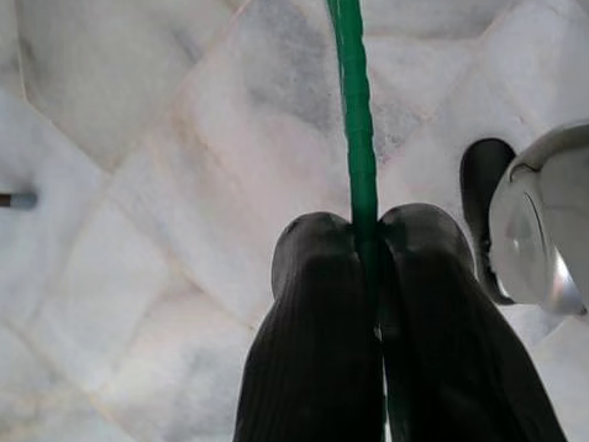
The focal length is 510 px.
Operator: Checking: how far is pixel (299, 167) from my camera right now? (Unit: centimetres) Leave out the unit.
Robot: 61
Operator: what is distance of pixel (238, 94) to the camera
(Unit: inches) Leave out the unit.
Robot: 24
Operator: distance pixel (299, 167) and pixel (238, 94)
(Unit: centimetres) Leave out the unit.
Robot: 12
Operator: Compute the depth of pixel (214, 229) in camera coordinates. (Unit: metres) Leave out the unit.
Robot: 0.66
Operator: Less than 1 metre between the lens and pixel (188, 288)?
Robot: yes
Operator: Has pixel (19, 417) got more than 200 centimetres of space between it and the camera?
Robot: no
